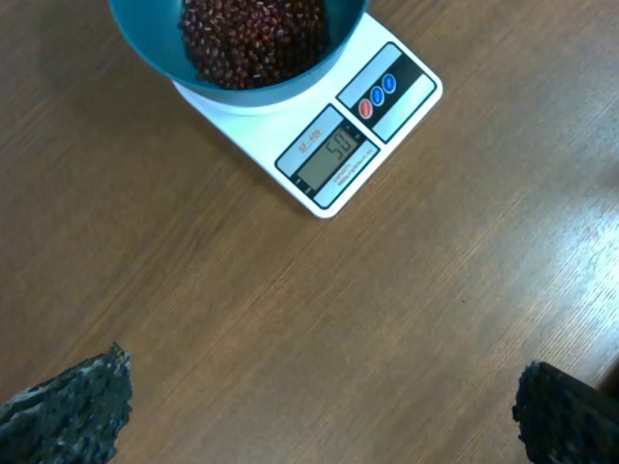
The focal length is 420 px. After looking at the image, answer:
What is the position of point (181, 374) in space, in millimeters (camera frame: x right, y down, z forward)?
(-101, 112, 334)

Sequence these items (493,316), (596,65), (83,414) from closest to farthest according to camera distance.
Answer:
(83,414) < (493,316) < (596,65)

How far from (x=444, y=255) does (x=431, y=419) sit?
130 mm

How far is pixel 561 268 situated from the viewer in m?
0.333

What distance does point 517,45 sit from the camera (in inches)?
14.12

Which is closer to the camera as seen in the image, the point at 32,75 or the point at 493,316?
the point at 493,316

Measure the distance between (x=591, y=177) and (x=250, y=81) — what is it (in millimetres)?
292

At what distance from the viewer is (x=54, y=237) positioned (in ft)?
1.157

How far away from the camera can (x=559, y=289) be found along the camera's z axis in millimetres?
331

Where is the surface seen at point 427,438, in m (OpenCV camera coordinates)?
(0.092, 0.162, 0.321)

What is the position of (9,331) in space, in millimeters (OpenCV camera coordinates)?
(-239, 80, 344)

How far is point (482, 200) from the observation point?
343 mm

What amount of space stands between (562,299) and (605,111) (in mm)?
169

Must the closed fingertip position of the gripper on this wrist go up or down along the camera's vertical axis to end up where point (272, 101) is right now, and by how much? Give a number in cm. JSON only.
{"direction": "up", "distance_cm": 12.6}

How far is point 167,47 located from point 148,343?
22.6cm

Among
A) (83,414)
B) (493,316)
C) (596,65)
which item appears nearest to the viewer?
(83,414)

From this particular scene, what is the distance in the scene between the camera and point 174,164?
0.357 meters

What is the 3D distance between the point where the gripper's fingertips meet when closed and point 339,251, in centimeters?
24.8

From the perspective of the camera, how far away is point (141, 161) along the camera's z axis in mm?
358

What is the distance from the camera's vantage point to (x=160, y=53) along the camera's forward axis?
11.64 inches

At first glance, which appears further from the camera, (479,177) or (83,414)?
(479,177)

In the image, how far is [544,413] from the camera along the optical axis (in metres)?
0.086

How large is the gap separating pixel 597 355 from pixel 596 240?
0.094 metres

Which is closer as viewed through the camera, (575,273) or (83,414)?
(83,414)

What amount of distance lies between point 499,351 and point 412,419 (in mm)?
89

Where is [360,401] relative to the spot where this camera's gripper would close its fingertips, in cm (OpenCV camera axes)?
(3.6, 9.9, 23.1)

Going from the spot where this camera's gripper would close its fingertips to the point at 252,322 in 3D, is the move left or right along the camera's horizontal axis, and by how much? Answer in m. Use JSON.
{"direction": "left", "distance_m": 0.049}
